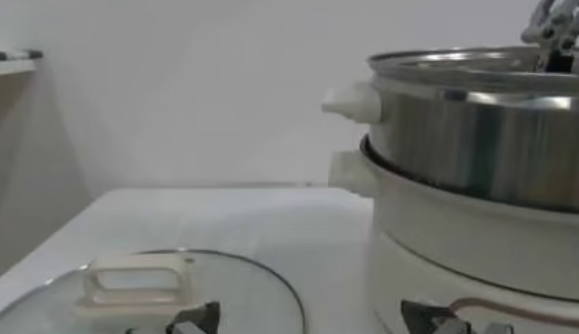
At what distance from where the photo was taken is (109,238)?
57.3 centimetres

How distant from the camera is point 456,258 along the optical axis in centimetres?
29.0

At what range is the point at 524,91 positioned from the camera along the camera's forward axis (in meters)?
0.238

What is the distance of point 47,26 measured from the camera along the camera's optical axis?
69.3cm

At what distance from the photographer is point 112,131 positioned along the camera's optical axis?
0.735 meters

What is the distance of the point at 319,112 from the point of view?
70.6 centimetres

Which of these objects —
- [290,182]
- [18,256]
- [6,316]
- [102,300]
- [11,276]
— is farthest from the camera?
[18,256]

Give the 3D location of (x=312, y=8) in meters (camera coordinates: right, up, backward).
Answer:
(0.032, 0.223, -0.662)

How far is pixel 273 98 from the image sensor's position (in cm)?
70.5

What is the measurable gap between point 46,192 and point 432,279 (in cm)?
69.7

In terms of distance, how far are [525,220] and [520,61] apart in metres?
0.264

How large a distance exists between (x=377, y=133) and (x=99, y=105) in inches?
20.77

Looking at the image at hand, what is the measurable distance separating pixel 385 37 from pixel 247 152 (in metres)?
0.269

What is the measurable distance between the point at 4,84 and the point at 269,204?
462mm

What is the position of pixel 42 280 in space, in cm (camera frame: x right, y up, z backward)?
(-26.5, -12.2, -47.4)

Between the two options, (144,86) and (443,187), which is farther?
(144,86)

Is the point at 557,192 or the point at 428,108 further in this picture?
the point at 428,108

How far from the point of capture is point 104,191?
76.6cm

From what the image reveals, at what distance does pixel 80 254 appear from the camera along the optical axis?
52.8cm

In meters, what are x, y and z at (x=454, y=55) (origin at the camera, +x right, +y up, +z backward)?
(0.167, 0.112, -0.469)

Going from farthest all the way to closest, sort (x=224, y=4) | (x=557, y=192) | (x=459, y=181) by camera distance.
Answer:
(x=224, y=4) > (x=459, y=181) > (x=557, y=192)

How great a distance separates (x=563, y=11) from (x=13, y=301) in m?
0.512

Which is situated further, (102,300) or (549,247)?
(102,300)
